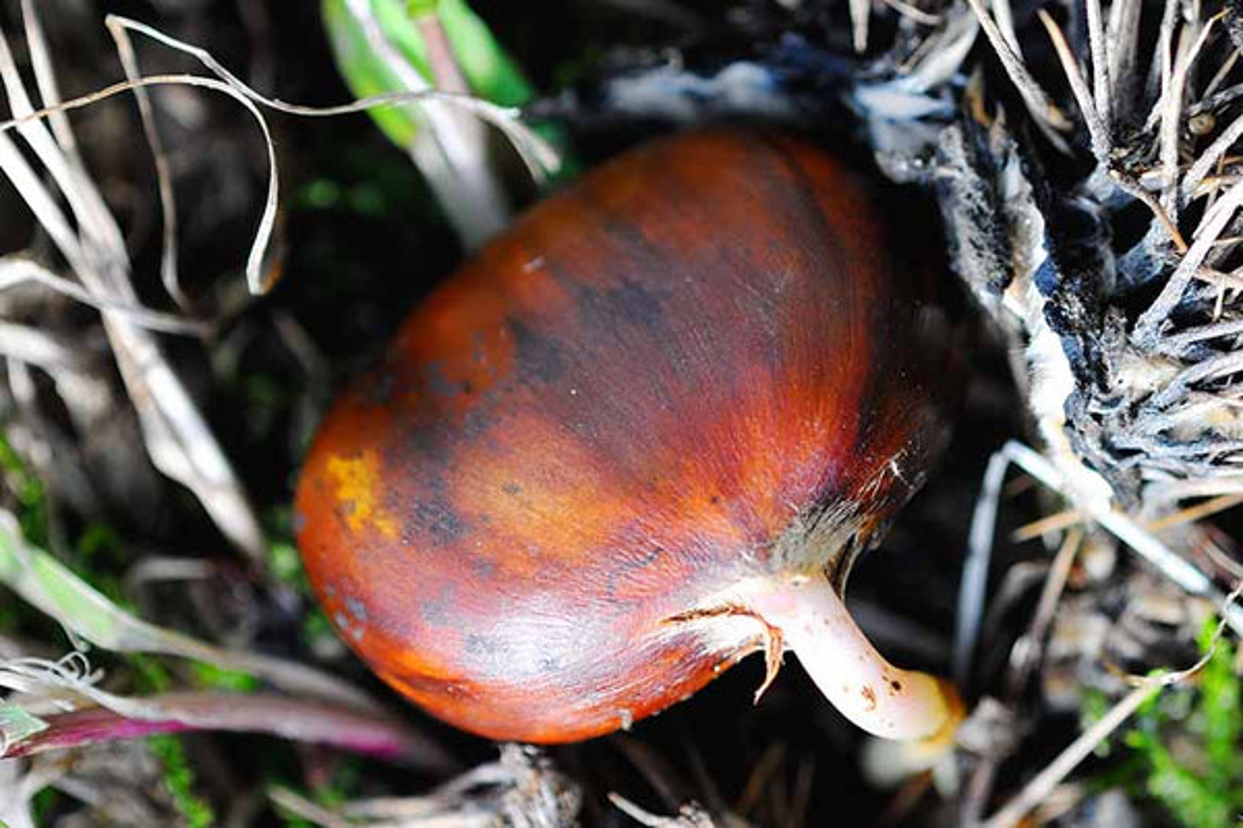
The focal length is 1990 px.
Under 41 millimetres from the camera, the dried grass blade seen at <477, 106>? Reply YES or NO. NO
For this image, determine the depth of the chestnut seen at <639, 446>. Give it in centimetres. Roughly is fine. 8
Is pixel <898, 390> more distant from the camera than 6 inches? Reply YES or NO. NO
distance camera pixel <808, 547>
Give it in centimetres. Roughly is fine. 8
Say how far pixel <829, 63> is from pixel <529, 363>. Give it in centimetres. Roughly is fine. 2
